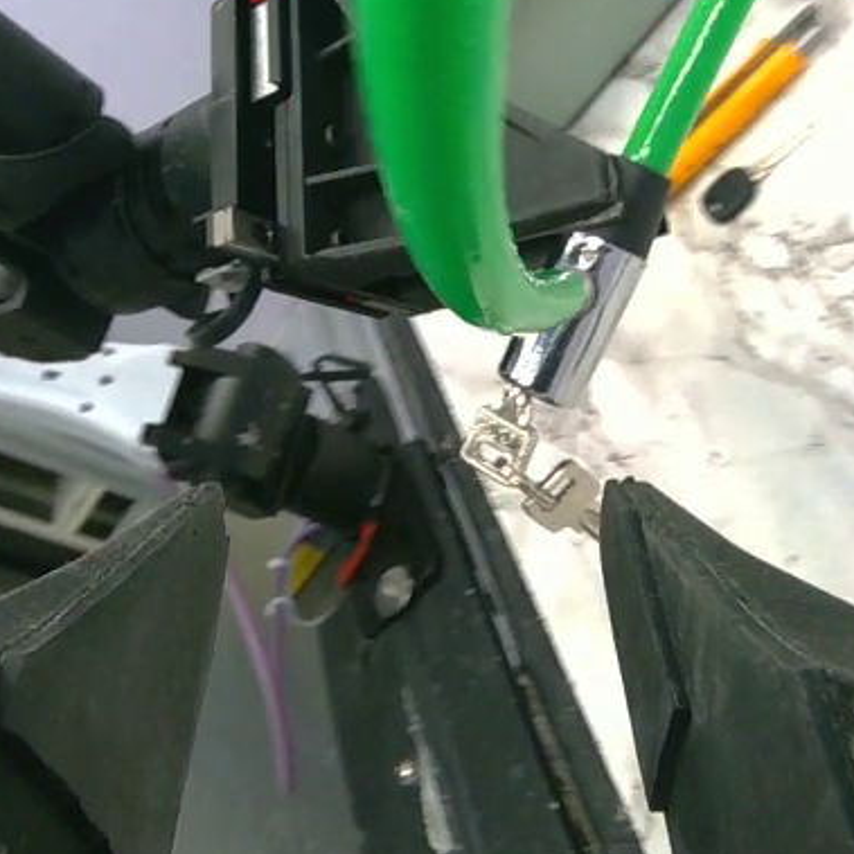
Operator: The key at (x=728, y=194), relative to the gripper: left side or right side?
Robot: Right
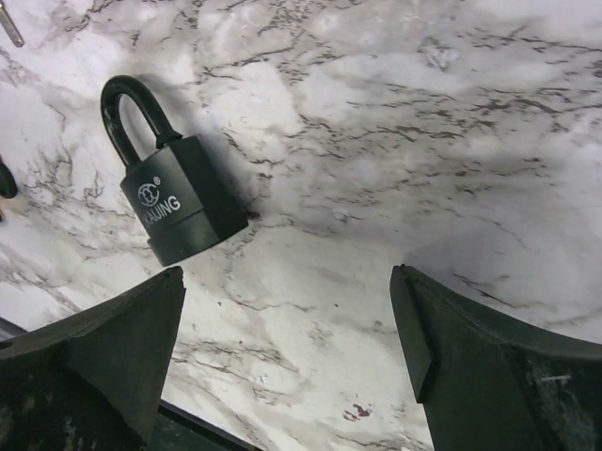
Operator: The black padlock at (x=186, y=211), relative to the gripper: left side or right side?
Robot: Left
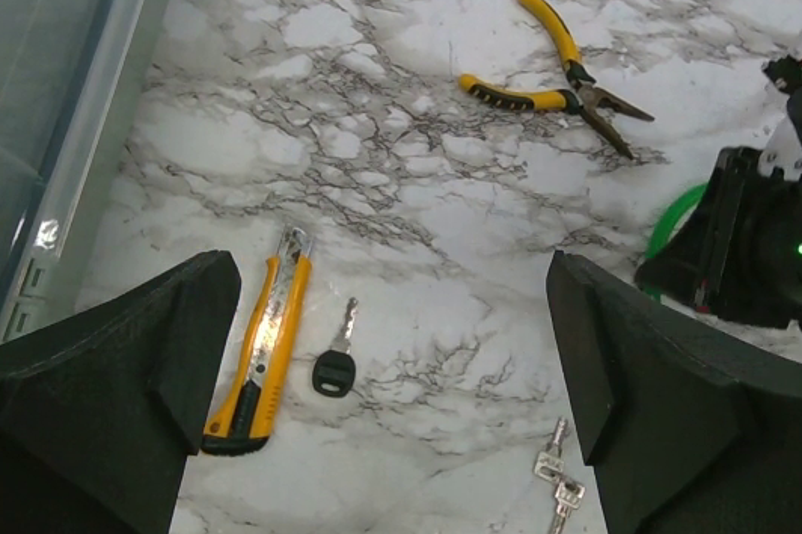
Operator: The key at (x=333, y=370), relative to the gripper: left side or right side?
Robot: Left
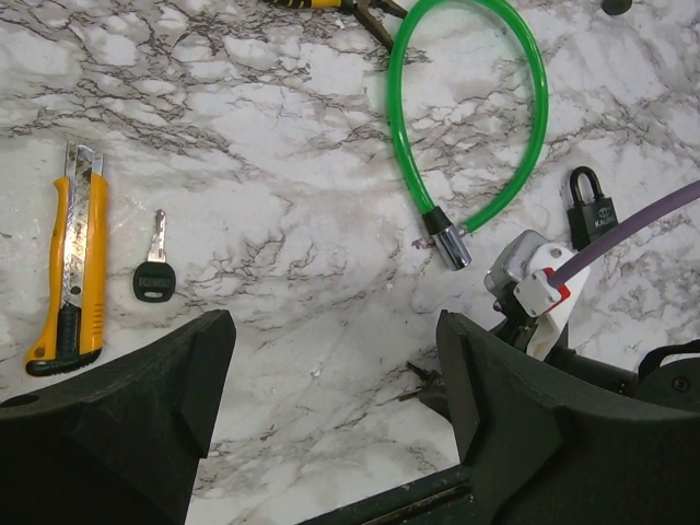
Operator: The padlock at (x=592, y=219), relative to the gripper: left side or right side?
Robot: Right
